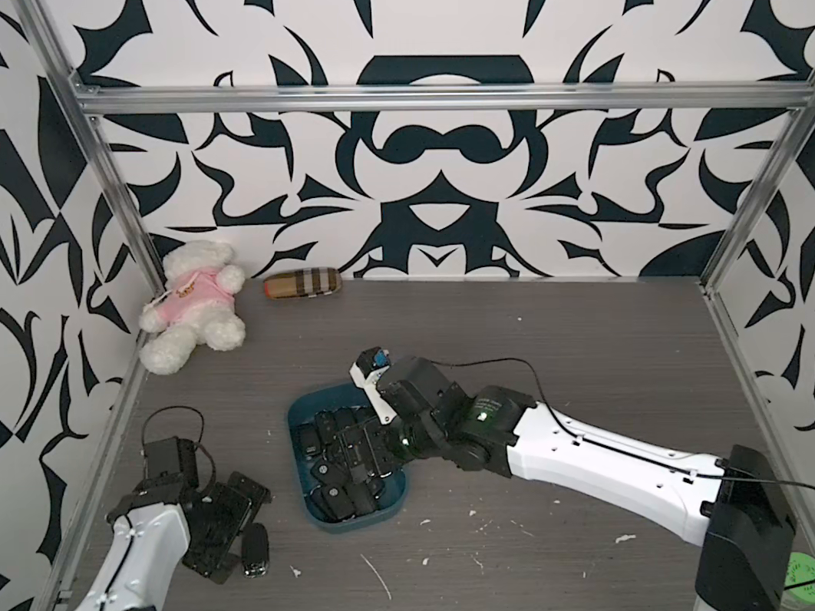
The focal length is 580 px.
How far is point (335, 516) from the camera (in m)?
0.875
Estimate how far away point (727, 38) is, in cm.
89.0
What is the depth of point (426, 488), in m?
0.936
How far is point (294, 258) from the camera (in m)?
1.212
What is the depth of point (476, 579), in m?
0.852
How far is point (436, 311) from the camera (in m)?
1.219
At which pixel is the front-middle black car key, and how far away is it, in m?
(311, 440), 0.962 m
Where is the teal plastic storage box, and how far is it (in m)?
(308, 401), 0.967 m
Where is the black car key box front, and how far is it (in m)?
(328, 502), 0.891 m
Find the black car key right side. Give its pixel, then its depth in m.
(382, 462), 0.693 m
